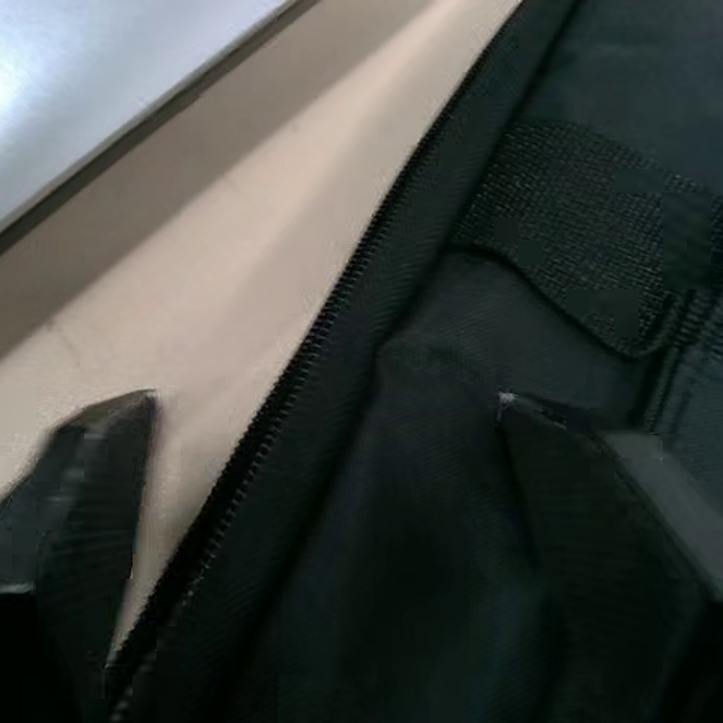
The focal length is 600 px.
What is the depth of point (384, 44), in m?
0.133
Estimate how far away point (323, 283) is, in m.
0.118
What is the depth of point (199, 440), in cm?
11.0
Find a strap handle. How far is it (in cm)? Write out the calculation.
Location: (609, 226)
Edges: (487, 173), (711, 301)
Size in pixels = √((711 − 487)² + (301 − 173)²) = 258 px
Actual size ≈ 5.2 cm
Depth = focal length × actual size / size in pixels = 600 × 5.2 / 258 = 12.1 cm
